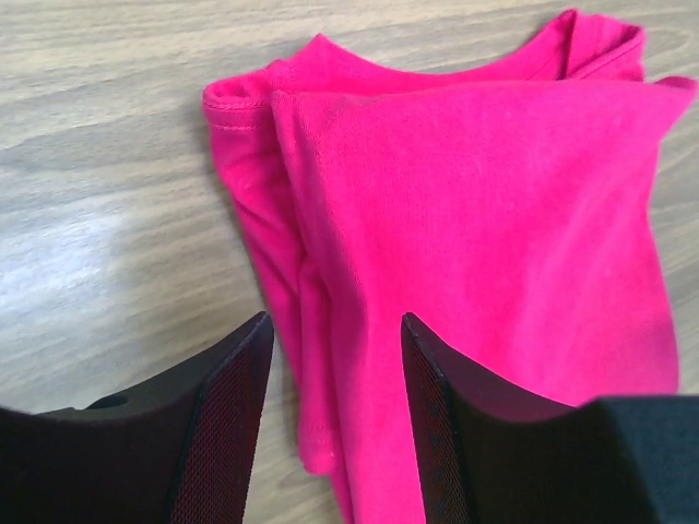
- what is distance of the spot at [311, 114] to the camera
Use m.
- ~0.152 meters.
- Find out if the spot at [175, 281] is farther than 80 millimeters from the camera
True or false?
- True.
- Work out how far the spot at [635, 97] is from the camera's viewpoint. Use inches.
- ~8.1 inches.
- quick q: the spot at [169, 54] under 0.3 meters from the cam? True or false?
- True.
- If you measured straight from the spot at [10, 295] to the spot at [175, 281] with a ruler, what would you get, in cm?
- ~5.6 centimeters.
